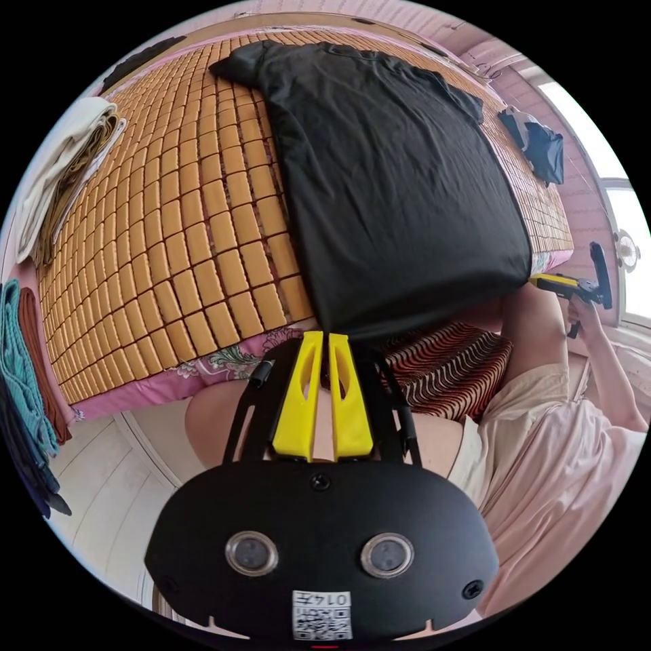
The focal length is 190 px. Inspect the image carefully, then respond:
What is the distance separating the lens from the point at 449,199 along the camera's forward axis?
184mm

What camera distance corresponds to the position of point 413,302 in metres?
0.20

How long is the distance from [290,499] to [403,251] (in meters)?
0.21

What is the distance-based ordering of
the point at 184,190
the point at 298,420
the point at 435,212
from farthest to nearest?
the point at 435,212
the point at 184,190
the point at 298,420

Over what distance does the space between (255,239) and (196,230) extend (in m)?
0.06

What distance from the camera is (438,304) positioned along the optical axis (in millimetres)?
208

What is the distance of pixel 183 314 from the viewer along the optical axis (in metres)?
0.15

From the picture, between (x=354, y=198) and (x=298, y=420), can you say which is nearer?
(x=298, y=420)

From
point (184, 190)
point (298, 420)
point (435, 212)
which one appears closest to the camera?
point (298, 420)

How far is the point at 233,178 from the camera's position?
5.25 inches

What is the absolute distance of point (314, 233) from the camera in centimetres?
16.1

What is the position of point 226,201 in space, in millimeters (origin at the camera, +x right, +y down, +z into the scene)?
(-94, -122, 138)

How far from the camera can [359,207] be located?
163mm

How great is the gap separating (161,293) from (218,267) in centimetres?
6.1

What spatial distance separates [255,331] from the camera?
0.17 m

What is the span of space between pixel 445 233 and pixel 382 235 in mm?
92

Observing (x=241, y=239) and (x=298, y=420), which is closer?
(x=298, y=420)

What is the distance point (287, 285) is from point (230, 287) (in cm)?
5.3

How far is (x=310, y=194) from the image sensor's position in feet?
0.50

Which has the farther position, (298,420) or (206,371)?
(206,371)

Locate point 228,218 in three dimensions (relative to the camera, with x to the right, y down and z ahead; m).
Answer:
(-0.092, -0.106, 0.144)

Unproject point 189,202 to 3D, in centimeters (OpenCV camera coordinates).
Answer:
(-12.9, -12.2, 12.6)

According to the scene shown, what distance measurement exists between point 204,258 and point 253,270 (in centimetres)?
4.9
